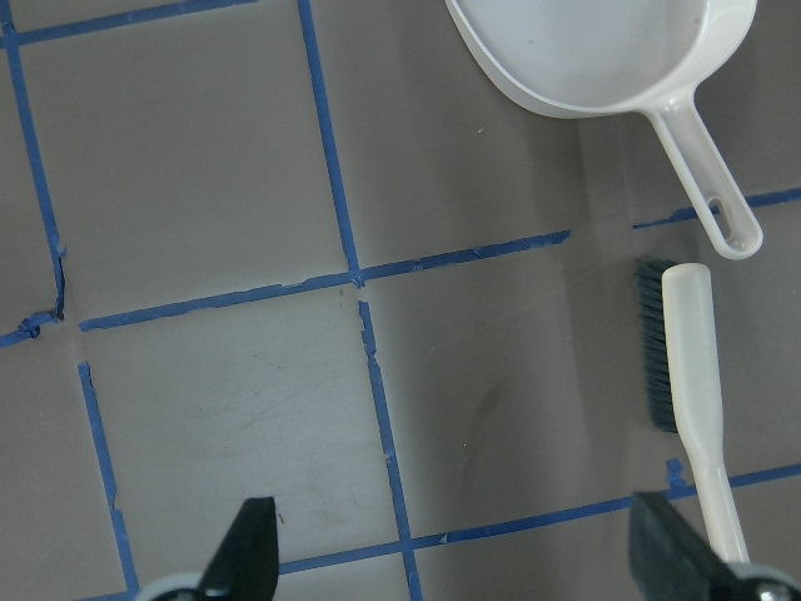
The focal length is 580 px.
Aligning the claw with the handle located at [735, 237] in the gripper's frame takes 222mm to the right and 75mm up.
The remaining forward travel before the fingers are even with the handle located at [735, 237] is 267mm.
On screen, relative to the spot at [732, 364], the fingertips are lower.
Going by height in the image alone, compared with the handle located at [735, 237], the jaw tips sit lower.
